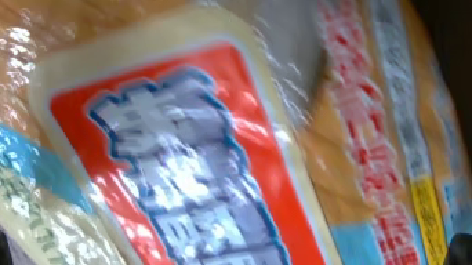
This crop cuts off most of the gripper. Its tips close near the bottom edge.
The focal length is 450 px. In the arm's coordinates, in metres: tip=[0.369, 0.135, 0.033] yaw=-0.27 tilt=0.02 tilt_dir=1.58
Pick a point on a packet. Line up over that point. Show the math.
Packet: pixel (181, 106)
Spot straight below the gripper: (224, 224)
Gap right in the picture ~ -0.009 m
Gap up in the picture ~ 0.030 m
Picture right, in the arm's axes = (cos(yaw), sin(yaw)) = (cos(-0.27), sin(-0.27)) = (0.964, -0.267)
Picture up, in the arm's axes = (-sin(yaw), cos(yaw)) = (0.267, 0.964)
Move = gap right * picture right + gap up * picture up = -0.009 * (0.964, -0.267) + 0.030 * (0.267, 0.964) = (-0.001, 0.031) m
Target = tip + move = (0.369, 0.135) + (-0.001, 0.031) = (0.368, 0.166) m
Length of the move = sqrt((-0.001)**2 + 0.031**2) = 0.031 m
Already lined up (within 0.02 m)? 0.031 >= 0.02, so no
